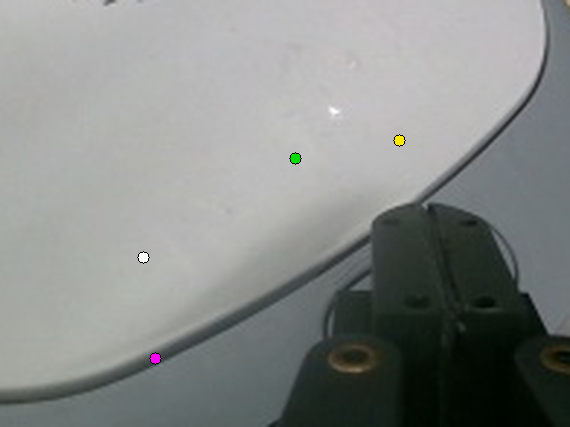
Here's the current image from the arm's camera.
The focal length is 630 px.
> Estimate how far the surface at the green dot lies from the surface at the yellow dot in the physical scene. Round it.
~2 cm
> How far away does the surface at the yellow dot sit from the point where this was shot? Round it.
~13 cm
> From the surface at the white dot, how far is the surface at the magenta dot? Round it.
~2 cm
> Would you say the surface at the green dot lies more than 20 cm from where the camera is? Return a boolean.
false
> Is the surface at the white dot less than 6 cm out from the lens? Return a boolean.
false
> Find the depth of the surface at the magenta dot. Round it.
~11 cm
